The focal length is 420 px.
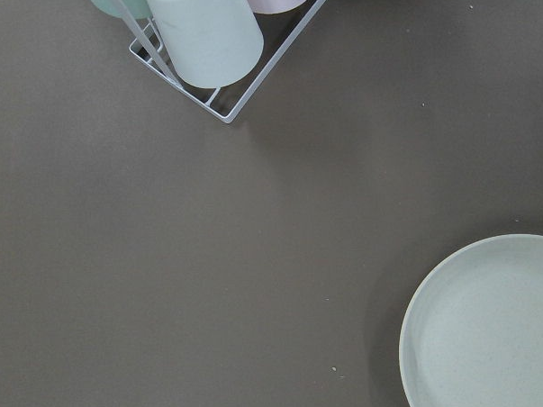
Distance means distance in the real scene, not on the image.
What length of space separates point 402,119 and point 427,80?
46 mm

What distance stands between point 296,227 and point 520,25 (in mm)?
290

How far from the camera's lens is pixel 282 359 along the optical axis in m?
0.374

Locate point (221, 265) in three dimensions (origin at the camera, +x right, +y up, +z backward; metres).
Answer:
(-0.048, -0.059, -0.396)

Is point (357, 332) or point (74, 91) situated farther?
point (74, 91)

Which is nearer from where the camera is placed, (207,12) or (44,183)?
(207,12)

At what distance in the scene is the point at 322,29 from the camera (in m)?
0.428

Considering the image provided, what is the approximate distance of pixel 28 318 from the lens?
1.344 ft

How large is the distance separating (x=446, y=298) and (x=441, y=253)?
40mm

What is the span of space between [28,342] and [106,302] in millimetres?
88

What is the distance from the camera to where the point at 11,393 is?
39.8 cm

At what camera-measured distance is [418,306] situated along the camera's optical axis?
35.2 cm

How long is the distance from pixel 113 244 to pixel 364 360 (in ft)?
0.855

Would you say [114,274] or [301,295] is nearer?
[301,295]

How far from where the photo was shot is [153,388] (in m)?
0.383

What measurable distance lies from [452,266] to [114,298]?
12.23 inches

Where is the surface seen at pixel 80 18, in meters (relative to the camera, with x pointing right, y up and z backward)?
(-0.211, 0.205, -0.466)

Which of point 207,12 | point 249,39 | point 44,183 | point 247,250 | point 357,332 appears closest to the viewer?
point 207,12

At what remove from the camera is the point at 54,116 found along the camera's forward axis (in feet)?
1.467

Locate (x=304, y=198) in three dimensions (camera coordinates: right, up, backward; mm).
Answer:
(32, 5, -398)

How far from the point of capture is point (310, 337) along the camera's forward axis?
375 mm

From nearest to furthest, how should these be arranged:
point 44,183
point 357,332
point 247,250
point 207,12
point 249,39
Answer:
1. point 207,12
2. point 249,39
3. point 357,332
4. point 247,250
5. point 44,183

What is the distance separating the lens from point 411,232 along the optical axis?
381mm
